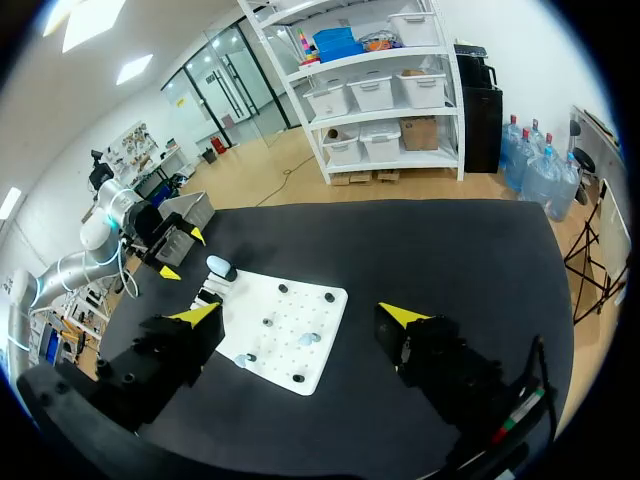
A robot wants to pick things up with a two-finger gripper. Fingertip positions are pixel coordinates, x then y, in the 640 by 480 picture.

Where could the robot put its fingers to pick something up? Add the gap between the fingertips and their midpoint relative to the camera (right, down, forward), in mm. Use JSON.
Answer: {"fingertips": [[304, 330], [316, 349]], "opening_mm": 34, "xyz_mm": [3, 141, 256]}

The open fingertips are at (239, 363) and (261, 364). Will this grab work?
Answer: Yes

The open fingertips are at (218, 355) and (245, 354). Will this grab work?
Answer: No

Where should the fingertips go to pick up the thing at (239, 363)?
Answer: [[234, 363], [268, 362]]

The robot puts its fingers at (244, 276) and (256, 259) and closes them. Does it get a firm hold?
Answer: No

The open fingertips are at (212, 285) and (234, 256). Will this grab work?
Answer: Yes

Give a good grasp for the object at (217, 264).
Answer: [[218, 281], [230, 261]]

